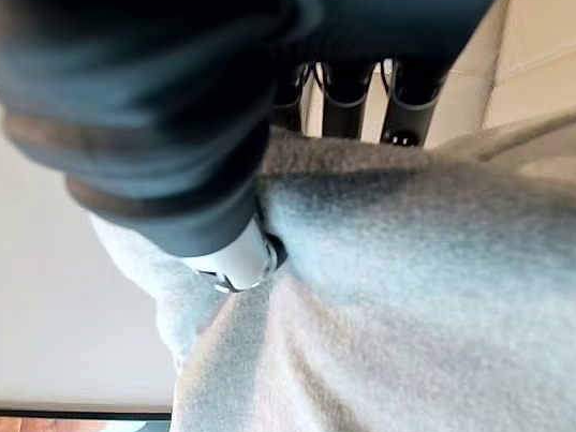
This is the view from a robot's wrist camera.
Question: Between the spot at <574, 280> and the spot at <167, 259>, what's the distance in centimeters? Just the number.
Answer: 12.5

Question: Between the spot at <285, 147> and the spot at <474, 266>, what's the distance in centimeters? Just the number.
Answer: 6.7

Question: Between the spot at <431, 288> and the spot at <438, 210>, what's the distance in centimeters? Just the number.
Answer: 2.4

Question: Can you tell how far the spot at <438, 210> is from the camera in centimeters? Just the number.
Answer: 9.7

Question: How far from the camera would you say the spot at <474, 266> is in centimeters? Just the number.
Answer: 9.7

